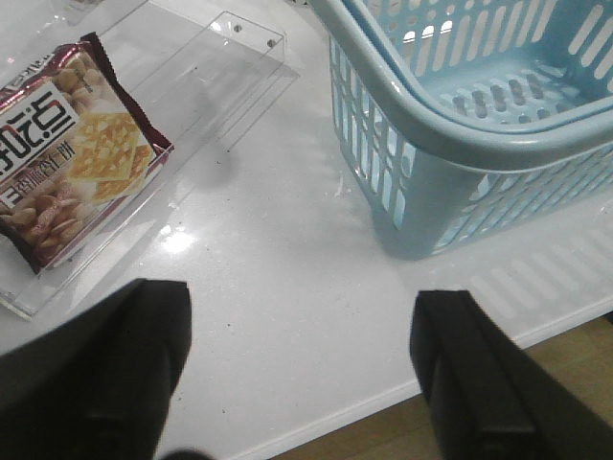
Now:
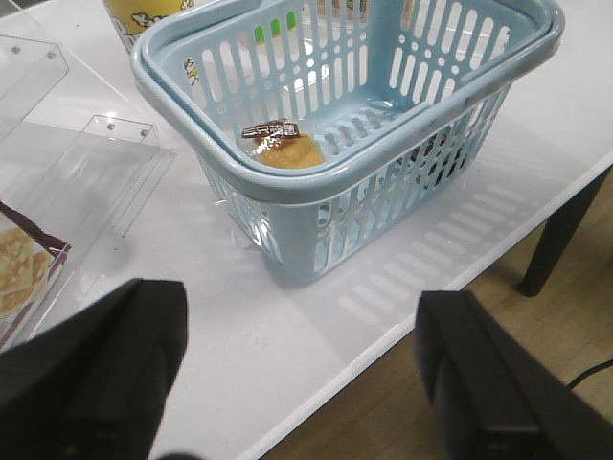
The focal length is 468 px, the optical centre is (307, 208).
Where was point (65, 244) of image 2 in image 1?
[170, 144]
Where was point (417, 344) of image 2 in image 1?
on the gripper
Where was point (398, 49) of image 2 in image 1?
[598, 6]
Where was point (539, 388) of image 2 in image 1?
on the gripper
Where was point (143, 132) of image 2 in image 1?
[270, 42]
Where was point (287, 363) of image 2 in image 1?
[378, 340]
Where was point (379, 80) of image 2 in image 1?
[557, 41]
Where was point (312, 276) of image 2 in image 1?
[428, 252]
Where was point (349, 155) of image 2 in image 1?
[565, 121]
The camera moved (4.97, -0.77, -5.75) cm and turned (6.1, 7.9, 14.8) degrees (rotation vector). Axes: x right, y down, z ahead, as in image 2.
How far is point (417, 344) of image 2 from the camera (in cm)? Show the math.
In image 1: it moves with the camera, so can't triangulate
Depth by eye ~ 10.9 cm
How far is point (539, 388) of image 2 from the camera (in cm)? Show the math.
In image 1: it moves with the camera, so can't triangulate
Depth by eye ~ 7.6 cm
